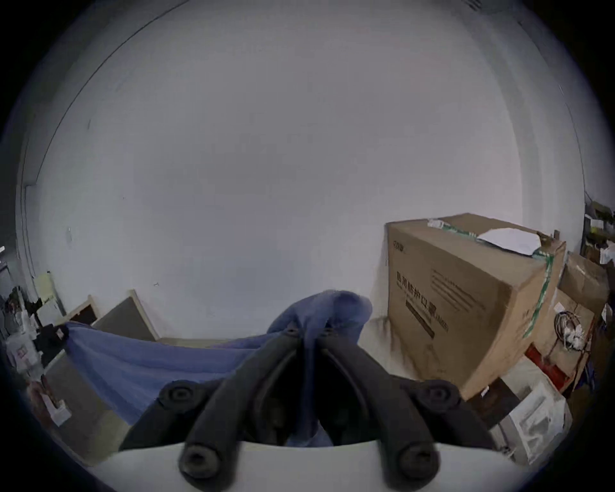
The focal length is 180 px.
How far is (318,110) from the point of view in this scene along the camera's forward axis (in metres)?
0.62

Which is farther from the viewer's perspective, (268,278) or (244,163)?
(268,278)

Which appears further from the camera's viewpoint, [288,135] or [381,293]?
[381,293]

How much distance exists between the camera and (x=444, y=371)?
35.6 centimetres

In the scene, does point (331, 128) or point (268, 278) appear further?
point (268, 278)

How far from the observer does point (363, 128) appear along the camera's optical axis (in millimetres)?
643

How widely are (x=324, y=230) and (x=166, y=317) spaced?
108.5 cm

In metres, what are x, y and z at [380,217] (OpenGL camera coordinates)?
(0.323, 0.125, -0.754)

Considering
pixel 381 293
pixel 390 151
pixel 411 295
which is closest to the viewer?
pixel 411 295

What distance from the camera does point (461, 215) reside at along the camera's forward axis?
72.7cm

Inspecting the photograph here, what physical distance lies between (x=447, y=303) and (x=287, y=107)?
0.90 m

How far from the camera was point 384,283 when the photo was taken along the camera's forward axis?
2.758 feet

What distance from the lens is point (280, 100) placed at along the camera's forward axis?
0.60 meters

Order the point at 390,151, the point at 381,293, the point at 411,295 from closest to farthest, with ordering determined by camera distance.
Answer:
the point at 411,295 < the point at 390,151 < the point at 381,293

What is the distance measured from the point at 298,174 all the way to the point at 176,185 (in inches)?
22.49

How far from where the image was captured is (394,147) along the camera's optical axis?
0.66m

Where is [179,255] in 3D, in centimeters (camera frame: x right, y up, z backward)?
(-63.3, -4.4, -75.9)

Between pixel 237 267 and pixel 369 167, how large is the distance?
73.1cm

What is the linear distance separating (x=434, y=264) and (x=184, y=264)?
1.03 metres

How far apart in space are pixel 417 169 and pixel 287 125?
60.8 centimetres

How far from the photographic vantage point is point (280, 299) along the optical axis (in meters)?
0.83

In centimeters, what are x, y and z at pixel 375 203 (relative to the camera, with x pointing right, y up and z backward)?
(29.5, 18.4, -73.6)

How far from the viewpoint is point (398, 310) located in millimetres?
723
